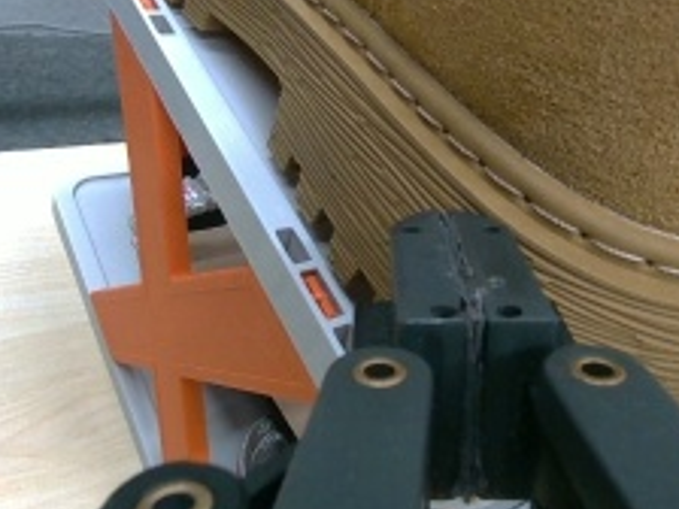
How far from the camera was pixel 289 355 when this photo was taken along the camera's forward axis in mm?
150

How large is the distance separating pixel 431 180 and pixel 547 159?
0.022m

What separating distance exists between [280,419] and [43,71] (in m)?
1.315

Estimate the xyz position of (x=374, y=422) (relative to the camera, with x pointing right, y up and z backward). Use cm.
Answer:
(0.3, -1.6, -6.3)

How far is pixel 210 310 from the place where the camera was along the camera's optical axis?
0.596ft

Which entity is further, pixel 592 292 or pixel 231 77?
pixel 231 77

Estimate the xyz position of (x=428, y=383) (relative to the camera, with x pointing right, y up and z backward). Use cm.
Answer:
(0.9, -1.3, -6.8)

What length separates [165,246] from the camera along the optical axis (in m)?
0.201

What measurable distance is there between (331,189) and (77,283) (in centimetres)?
22.1

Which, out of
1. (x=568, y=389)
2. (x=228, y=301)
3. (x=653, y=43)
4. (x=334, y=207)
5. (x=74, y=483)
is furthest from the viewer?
(x=74, y=483)

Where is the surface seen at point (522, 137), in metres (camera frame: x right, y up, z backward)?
(0.034, 0.022, -0.119)

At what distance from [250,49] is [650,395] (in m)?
0.152

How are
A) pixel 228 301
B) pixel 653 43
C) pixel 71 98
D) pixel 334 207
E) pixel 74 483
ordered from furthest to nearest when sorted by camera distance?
pixel 71 98
pixel 74 483
pixel 228 301
pixel 334 207
pixel 653 43

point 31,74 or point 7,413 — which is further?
point 31,74

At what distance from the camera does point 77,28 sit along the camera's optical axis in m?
1.480

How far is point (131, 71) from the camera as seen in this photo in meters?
0.200

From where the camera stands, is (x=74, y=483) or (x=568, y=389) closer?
(x=568, y=389)

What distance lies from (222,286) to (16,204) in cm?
21.9

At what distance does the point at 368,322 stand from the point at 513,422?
0.074ft

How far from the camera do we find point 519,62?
0.116 m

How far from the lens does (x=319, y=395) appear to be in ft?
0.222

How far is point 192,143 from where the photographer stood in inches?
6.51

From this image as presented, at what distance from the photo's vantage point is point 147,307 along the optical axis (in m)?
0.227
